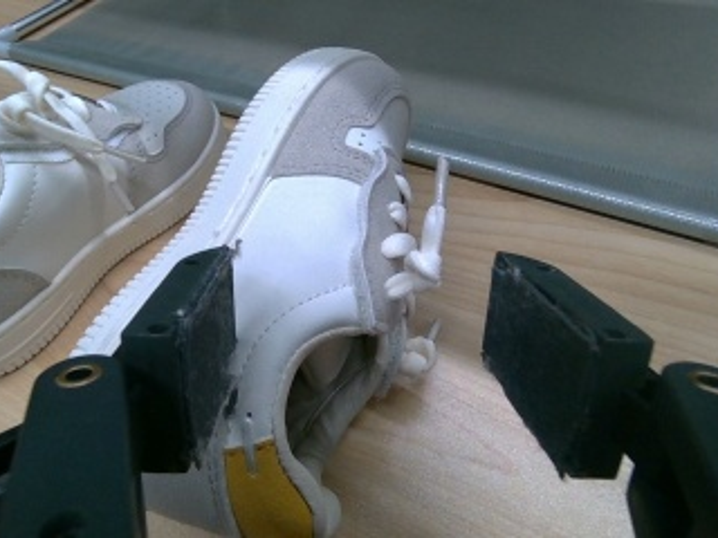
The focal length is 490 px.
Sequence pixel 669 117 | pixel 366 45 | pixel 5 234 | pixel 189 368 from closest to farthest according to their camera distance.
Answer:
1. pixel 189 368
2. pixel 5 234
3. pixel 669 117
4. pixel 366 45

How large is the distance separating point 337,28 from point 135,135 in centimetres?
18.1

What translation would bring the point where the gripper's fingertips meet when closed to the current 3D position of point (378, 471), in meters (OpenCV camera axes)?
(0.006, 0.055, 0.035)

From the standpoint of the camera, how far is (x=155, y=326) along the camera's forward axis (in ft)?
0.23

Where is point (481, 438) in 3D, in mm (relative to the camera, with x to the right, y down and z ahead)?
(38, 53, 154)

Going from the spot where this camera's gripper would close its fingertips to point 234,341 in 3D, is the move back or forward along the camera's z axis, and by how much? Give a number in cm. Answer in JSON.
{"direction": "back", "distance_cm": 1.7}

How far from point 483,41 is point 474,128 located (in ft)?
0.27

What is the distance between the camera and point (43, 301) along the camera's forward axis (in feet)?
0.54

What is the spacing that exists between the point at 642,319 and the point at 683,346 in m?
0.01

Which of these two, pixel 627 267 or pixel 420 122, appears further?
pixel 420 122

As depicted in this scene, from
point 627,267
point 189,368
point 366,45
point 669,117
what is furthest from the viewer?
point 366,45

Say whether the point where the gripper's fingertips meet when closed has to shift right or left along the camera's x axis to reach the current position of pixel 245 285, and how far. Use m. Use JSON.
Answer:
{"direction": "left", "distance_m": 0.024}

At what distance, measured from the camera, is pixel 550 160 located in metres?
0.23

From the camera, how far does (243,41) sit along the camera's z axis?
308mm

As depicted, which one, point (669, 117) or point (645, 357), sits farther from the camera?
point (669, 117)

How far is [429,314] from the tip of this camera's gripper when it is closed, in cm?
7.5

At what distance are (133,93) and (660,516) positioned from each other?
0.758 ft

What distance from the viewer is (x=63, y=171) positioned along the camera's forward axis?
0.15 metres

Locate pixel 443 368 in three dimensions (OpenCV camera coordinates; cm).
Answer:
(2.8, 3.4, 17.0)

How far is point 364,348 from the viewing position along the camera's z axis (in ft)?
0.47

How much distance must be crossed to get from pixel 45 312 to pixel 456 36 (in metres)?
0.27

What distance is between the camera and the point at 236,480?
9.0 centimetres

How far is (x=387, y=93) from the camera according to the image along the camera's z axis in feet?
0.54

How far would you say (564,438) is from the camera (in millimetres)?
78

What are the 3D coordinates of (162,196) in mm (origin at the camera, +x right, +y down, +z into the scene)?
(-81, -30, 196)

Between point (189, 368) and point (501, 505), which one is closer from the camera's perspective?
point (189, 368)

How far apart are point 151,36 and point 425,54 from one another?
7.26 inches
